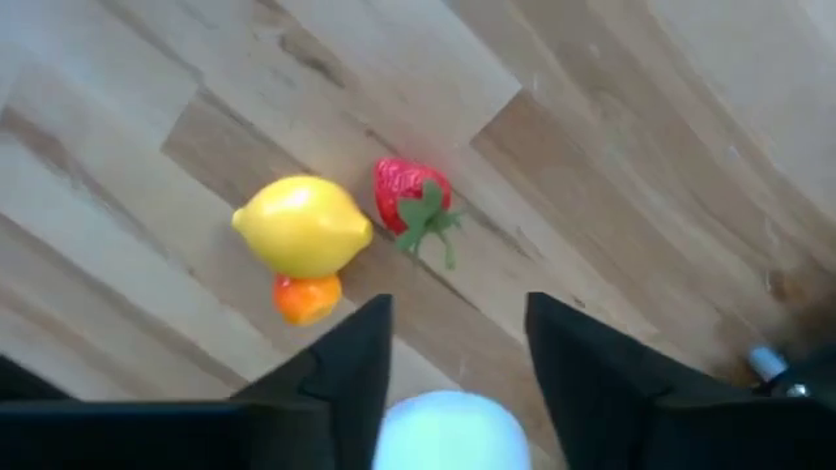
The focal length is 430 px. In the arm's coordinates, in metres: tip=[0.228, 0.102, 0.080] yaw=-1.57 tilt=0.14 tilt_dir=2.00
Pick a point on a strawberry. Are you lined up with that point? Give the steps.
Strawberry: pixel (412, 196)
Spot straight below the gripper: (478, 196)
Gap right in the image ≈ -0.025 m
Gap up in the image ≈ 0.009 m
Image right, in the arm's axes = (cos(yaw), sin(yaw)) = (cos(-1.57), sin(-1.57)) = (0.001, -1.000)
Image up, in the arm's axes = (-sin(yaw), cos(yaw)) = (1.000, 0.001)
Move = gap right * image right + gap up * image up = -0.025 * (0.001, -1.000) + 0.009 * (1.000, 0.001) = (0.009, 0.025) m
Goal = tip + move = (0.228, 0.102) + (0.009, 0.025) = (0.237, 0.127) m
Length of the move = sqrt(0.009^2 + 0.025^2) = 0.027 m
Lined up (within 0.02 m)? 0.027 >= 0.02, so no
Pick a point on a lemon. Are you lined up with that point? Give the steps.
Lemon: pixel (303, 225)
Spot straight below the gripper: (478, 196)
Gap right in the image ≈ -0.067 m
Gap up in the image ≈ -0.002 m
Image right, in the arm's axes = (cos(yaw), sin(yaw)) = (cos(-1.57), sin(-1.57)) = (0.001, -1.000)
Image up, in the arm's axes = (-sin(yaw), cos(yaw)) = (1.000, 0.001)
Move = gap right * image right + gap up * image up = -0.067 * (0.001, -1.000) + (-0.002) * (1.000, 0.001) = (-0.002, 0.067) m
Goal = tip + move = (0.228, 0.102) + (-0.002, 0.067) = (0.226, 0.169) m
Length of the move = sqrt((-0.002)^2 + 0.067^2) = 0.067 m
Lined up (within 0.02 m)? 0.067 >= 0.02, so no
